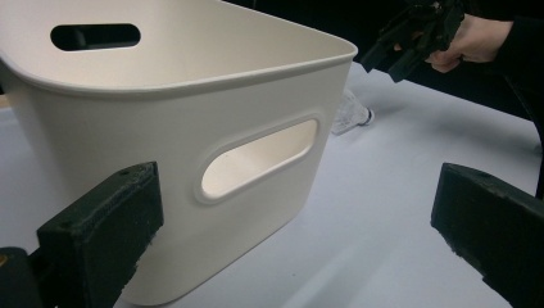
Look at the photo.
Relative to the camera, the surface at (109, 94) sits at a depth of 9.0 cm.
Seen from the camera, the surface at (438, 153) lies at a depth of 38.3 cm.
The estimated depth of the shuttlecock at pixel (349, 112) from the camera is 46.1 cm.
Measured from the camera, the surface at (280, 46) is 23.3 cm away.
